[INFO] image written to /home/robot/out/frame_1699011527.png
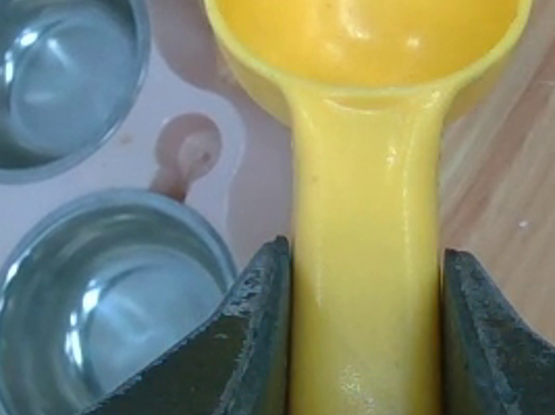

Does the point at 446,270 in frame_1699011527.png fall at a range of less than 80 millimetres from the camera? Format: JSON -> {"value": false}
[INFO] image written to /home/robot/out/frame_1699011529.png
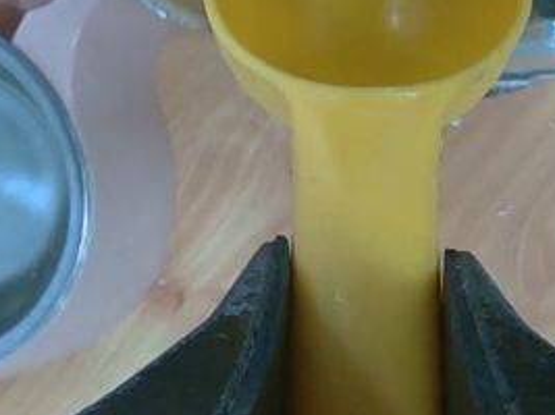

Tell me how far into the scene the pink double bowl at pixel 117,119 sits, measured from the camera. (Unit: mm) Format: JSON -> {"value_mm": 335}
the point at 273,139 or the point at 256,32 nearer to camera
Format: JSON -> {"value": "point at 256,32"}
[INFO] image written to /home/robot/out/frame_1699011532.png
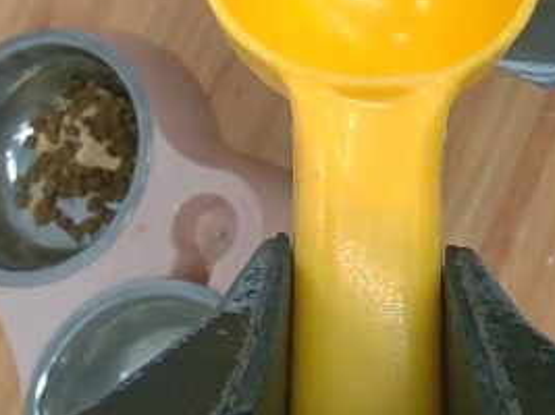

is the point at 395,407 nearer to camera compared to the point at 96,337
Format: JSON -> {"value": true}
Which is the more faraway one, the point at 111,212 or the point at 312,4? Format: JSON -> {"value": "point at 111,212"}
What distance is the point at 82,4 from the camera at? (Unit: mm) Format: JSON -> {"value_mm": 544}
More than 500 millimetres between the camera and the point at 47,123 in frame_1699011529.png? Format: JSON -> {"value": false}
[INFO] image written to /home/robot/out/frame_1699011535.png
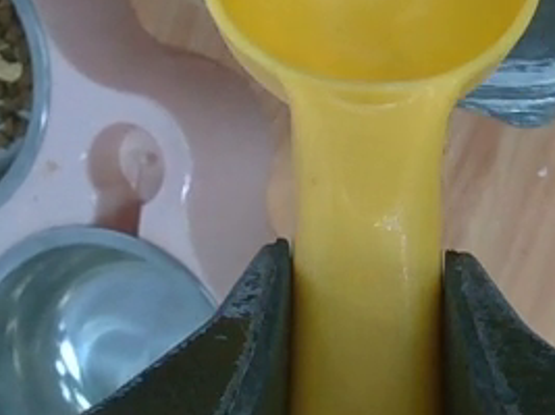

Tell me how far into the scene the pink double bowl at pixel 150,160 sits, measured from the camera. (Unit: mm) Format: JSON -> {"value_mm": 367}
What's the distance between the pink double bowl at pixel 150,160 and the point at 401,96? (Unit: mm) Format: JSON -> {"value_mm": 246}
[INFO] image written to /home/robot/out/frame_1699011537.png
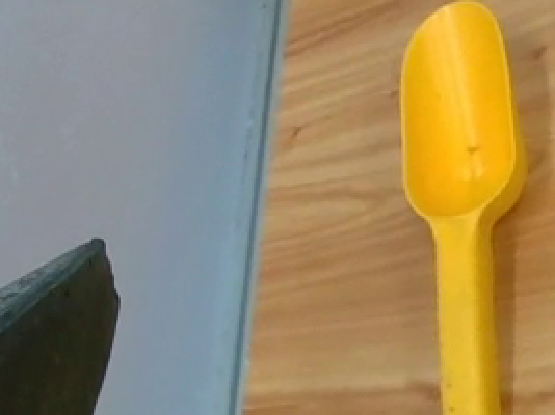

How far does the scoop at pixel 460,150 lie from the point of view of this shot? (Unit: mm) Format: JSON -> {"value_mm": 422}
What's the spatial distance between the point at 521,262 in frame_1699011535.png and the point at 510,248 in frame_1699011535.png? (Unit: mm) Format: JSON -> {"value_mm": 7}
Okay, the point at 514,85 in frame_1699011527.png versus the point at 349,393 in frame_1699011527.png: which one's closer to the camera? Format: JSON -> {"value": "point at 349,393 in frame_1699011527.png"}
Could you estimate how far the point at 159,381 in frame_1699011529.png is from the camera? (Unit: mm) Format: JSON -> {"value_mm": 92}
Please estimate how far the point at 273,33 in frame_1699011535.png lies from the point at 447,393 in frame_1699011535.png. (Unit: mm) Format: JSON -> {"value_mm": 62}
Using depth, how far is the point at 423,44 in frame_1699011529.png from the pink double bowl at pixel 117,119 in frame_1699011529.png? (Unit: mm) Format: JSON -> {"value_mm": 203}
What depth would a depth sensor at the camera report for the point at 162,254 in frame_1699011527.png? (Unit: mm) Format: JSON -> {"value_mm": 462}
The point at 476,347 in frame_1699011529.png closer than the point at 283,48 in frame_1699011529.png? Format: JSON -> {"value": true}
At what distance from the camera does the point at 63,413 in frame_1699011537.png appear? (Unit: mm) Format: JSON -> {"value_mm": 130}
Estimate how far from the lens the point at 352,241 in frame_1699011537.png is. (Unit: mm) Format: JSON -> {"value_mm": 495}
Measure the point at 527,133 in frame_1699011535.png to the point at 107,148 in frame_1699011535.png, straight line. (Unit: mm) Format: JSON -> {"value_mm": 169}
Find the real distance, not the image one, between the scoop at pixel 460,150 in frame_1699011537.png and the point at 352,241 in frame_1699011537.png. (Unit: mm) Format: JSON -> {"value_mm": 98}
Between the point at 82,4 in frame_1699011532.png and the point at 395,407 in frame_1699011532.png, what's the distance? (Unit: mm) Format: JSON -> {"value_mm": 468}
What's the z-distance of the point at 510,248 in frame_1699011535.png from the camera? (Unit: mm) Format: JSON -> {"value_mm": 364}
